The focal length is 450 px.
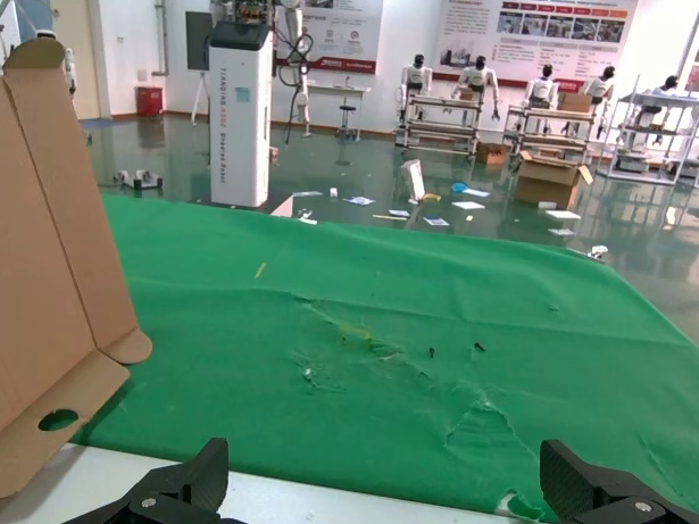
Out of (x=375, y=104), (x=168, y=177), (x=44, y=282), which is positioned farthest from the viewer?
(x=375, y=104)

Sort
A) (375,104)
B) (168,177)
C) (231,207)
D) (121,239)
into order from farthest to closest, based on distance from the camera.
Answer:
(375,104) → (168,177) → (231,207) → (121,239)

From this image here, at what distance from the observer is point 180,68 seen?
337.10 inches

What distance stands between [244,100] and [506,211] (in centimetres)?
269.6

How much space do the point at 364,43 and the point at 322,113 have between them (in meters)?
1.437

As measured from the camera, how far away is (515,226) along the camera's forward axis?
369.4cm

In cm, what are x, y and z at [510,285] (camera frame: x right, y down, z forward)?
(23.3, 3.4, 64.3)

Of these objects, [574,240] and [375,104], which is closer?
[574,240]

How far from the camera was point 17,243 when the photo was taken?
325mm

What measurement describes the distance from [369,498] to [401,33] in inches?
347.32

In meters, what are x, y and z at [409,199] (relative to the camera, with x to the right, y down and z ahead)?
(0.562, -0.585, 4.178)

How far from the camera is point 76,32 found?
22.961 feet

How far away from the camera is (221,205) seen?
8.467 feet

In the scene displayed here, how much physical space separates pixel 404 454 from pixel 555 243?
3.413 m

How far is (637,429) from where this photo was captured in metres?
0.388

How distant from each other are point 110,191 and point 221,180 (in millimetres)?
1605

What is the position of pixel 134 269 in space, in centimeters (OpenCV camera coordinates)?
(-28.6, 1.1, 59.0)

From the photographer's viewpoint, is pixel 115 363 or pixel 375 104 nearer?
pixel 115 363

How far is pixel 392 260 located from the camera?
69.3 centimetres

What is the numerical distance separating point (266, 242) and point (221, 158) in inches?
76.22

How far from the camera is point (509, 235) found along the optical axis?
3.434m

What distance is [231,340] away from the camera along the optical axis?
45.9cm

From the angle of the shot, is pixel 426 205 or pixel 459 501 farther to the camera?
pixel 426 205
